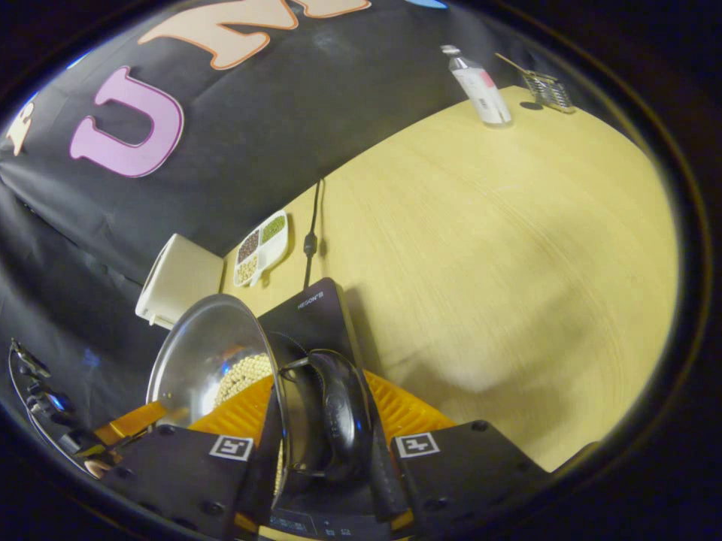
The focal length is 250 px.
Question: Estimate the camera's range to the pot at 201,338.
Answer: I'd estimate 8.8 in.

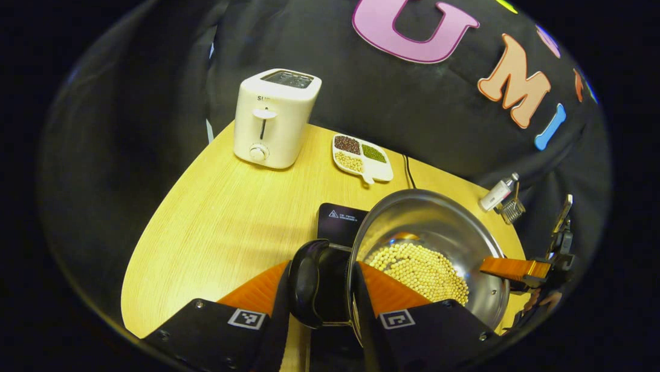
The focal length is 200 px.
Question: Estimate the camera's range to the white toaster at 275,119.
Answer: I'd estimate 9.6 in.

